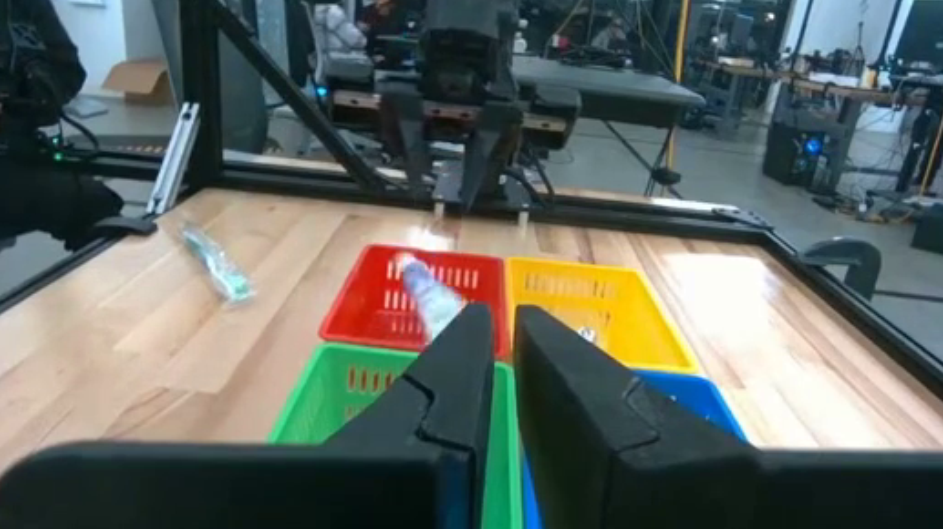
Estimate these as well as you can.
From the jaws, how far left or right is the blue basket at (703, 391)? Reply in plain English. Around 128 millimeters right.
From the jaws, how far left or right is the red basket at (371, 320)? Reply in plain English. Around 80 millimeters left.
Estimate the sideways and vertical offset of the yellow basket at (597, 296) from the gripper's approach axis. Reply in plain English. Move the gripper 104 millimeters right and 170 millimeters down.
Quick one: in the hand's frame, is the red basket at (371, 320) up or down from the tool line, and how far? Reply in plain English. The up/down move of the end effector in its own frame that lines it up with the red basket at (371, 320) is 179 millimeters down.
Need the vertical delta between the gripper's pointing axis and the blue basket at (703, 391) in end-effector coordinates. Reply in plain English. A correction of 149 millimeters down.
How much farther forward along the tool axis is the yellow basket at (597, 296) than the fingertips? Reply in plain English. I'd say 341 millimeters.
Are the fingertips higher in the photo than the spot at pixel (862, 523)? Yes.
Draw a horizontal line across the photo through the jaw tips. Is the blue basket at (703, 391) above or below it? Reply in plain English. The blue basket at (703, 391) appears below the jaw tips in the photo.
